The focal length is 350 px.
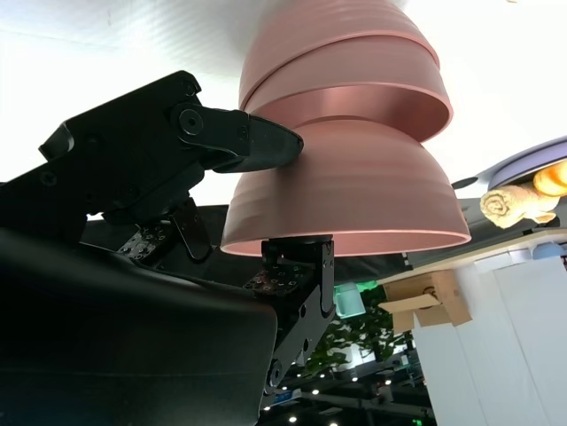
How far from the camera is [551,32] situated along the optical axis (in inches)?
11.92

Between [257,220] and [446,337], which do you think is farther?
[446,337]

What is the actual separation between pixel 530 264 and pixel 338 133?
1828mm

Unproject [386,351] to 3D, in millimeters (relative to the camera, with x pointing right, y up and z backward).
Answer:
(1006, -1364, -3476)

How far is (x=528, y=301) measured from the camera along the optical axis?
5.276 feet

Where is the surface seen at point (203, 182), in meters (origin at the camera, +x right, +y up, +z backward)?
(-0.101, 0.040, -0.430)

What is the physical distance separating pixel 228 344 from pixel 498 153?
1.832 ft

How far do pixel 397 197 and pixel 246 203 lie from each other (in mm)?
64

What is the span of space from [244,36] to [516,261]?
5.584ft

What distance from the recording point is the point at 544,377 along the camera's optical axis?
1.58 metres

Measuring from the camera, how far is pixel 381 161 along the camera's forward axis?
143 millimetres

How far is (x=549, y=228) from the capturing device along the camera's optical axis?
130.4 centimetres

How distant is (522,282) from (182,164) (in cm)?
193.4

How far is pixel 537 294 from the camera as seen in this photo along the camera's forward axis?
1576 millimetres

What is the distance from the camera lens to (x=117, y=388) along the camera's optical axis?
6.1cm

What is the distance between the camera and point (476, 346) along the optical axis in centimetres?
182.9

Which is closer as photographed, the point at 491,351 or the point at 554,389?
the point at 554,389

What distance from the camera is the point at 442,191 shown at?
0.14 metres

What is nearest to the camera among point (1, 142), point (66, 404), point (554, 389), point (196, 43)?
point (66, 404)

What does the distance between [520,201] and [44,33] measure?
0.61m

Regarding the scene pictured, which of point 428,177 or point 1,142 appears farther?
point 1,142

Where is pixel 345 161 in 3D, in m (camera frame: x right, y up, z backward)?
(0.024, 0.022, -0.142)

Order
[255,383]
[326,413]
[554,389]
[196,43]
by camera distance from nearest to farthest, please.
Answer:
1. [255,383]
2. [196,43]
3. [554,389]
4. [326,413]
